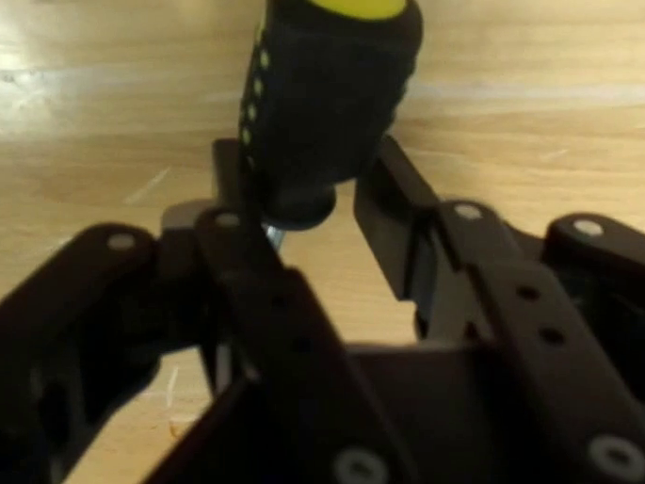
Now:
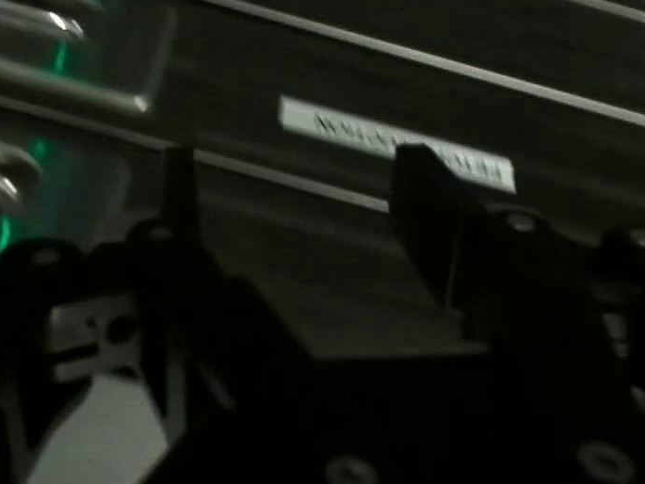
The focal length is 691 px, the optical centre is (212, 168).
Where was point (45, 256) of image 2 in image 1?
on the gripper
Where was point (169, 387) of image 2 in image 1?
on the gripper
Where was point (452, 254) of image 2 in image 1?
on the gripper
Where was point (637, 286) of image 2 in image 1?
on the gripper
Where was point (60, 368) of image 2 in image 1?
on the gripper
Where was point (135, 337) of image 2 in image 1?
on the gripper
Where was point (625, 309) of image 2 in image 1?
on the gripper
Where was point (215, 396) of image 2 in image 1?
on the gripper
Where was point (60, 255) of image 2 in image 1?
on the gripper
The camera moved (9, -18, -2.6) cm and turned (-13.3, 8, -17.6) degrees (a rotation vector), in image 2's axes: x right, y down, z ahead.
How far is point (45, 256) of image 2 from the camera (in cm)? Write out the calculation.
Same point in image 1: it moves with the camera, so can't triangulate
Estimated depth ~ 11.4 cm
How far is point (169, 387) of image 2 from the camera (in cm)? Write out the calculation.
Same point in image 1: it moves with the camera, so can't triangulate
Estimated depth ~ 10.7 cm
